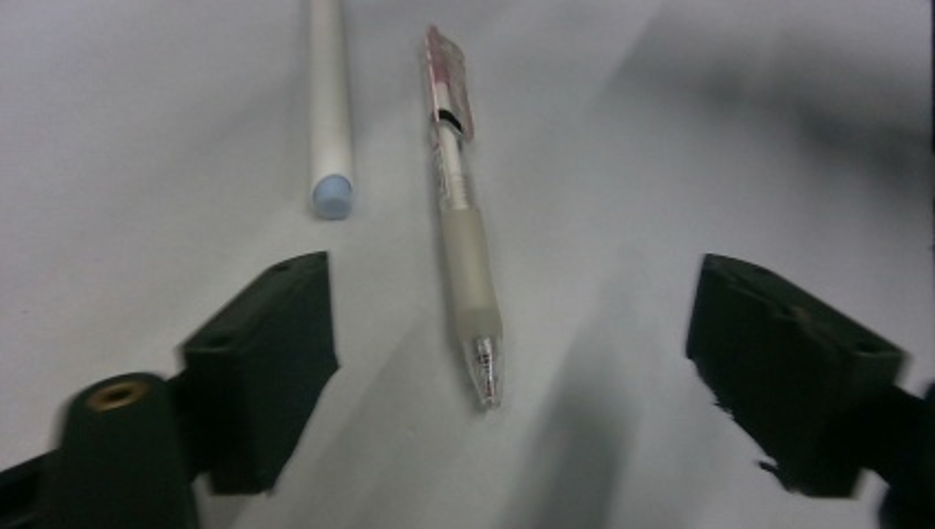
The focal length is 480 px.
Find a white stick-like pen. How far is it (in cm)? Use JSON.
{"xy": [331, 153], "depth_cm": 14.0}
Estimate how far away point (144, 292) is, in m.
0.124
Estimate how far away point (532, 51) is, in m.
0.197
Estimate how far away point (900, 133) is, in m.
0.191
